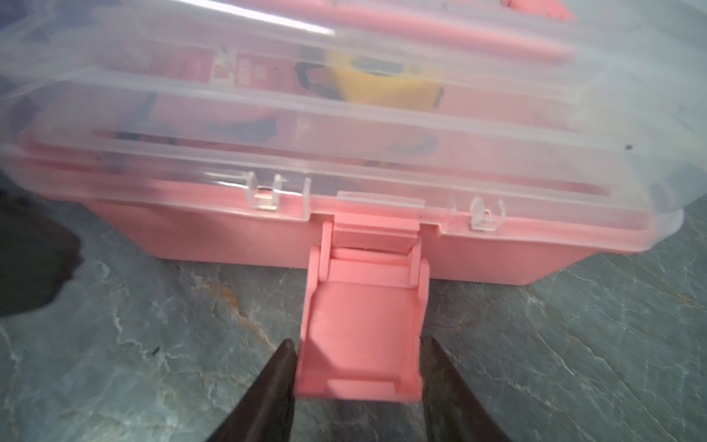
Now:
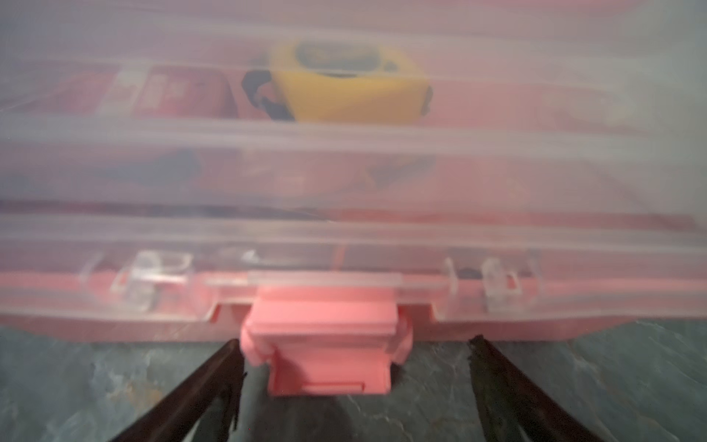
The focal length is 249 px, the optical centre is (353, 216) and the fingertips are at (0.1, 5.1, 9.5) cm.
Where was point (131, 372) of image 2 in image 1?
[207, 275]
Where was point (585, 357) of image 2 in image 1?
[536, 296]
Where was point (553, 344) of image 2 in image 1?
[515, 287]
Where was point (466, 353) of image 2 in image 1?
[451, 285]
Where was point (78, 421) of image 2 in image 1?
[175, 302]
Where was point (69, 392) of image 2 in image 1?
[164, 283]
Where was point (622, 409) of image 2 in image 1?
[556, 329]
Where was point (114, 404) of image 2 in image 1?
[198, 294]
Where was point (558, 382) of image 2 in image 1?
[514, 309]
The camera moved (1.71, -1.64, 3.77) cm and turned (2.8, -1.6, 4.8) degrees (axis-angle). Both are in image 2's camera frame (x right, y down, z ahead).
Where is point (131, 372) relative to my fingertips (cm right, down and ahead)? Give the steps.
In image 1: (207, 275)
Lens distortion: small
With the camera's turn undone = (207, 275) rotated by (-2.8, 1.6, -4.8) degrees = (220, 299)
Parallax in x = 220 - 131 = 89 px
Pixels from centre = 220 - 353 = -133 px
Depth = (focal length * move right - pixels from centre * move ahead) / parallax = (249 * 1.71 - (-133) * 3.77) / 89 = (425.79 - (-501.41)) / 89 = 927.2 / 89 = 10.4 cm
Right of the camera ≈ -9.3 cm
Down from the camera ≈ 6.1 cm
Offset = (right, down, depth) - fingertips = (-9.3, 6.1, 10.4) - (0.1, 5.1, 9.5) = (-9.4, 1.0, 0.9) cm
Would the fingertips close on that exact spot? no
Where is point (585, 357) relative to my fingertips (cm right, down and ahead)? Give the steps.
In image 1: (536, 296)
Lens distortion: small
With the camera's turn undone = (536, 296) rotated by (-2.8, 1.6, -4.8) degrees = (557, 295)
Parallax in y = 295 - 357 = -62 px
Pixels from centre = 295 - 216 = 79 px
Depth = (focal length * move down - pixels from centre * move ahead) / parallax = (249 * (-1.64) - 79 * 3.77) / (-62) = (-408.36 - 297.83) / (-62) = -706.19 / (-62) = 11.4 cm
Right of the camera ≈ 10.7 cm
Down from the camera ≈ 6.1 cm
Offset = (right, down, depth) - fingertips = (10.7, 6.1, 11.4) - (0.1, 5.1, 9.5) = (10.6, 1.0, 1.9) cm
Would the fingertips close on that exact spot? no
